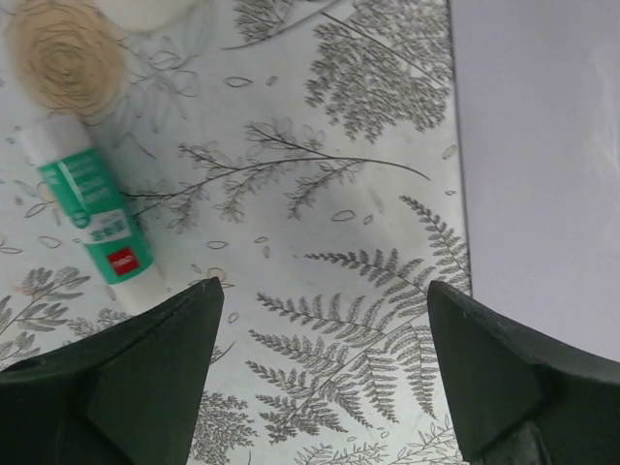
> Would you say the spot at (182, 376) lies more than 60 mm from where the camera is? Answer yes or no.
yes
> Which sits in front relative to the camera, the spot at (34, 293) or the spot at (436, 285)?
the spot at (436, 285)
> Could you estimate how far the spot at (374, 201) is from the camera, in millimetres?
152 mm
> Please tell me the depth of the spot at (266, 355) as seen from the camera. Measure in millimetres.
188 mm
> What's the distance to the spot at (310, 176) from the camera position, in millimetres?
151 mm
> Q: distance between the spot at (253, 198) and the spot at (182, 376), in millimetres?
69 mm
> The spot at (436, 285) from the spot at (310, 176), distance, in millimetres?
59 mm
